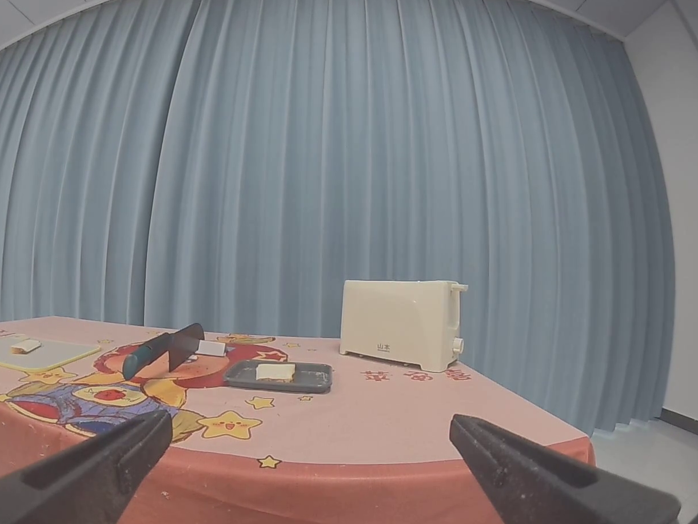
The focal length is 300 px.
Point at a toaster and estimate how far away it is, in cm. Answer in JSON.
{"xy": [399, 321], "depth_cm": 52.9}
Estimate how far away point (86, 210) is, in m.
1.342
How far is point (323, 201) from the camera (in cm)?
128.8
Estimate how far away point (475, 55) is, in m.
1.299
